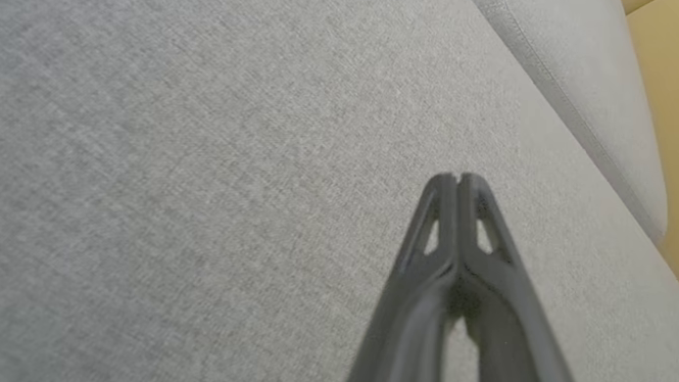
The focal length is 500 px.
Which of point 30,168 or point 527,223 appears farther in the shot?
point 527,223

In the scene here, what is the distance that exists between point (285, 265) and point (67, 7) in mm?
100

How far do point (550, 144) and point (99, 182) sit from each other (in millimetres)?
319

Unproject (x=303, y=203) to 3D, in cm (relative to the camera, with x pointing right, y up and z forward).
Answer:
(-1.2, -0.4, 18.8)

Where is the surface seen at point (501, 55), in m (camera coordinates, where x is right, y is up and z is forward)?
(0.131, 0.111, 0.386)

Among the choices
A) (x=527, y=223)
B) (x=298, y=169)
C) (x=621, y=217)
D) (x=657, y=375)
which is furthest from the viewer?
(x=621, y=217)

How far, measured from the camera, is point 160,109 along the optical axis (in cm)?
16.7

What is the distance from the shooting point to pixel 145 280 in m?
0.151

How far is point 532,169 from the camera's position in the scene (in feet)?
1.066

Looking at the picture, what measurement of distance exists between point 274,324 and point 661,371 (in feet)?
1.088

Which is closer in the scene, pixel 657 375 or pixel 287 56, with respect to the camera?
pixel 287 56

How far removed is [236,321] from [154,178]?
4.8 centimetres

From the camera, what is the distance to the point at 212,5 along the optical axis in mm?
193

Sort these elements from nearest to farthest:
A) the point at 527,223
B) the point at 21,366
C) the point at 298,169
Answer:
the point at 21,366 < the point at 298,169 < the point at 527,223

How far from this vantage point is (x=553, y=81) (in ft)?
2.041

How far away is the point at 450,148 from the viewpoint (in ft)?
0.856

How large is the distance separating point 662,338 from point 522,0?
1.486 ft

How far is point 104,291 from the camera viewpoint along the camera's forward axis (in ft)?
0.473

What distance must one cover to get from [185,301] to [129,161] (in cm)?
4.3

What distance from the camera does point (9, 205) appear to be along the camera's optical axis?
137mm

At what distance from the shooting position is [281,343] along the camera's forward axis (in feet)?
0.551

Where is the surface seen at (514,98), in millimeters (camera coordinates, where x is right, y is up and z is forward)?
(130, 69, 357)
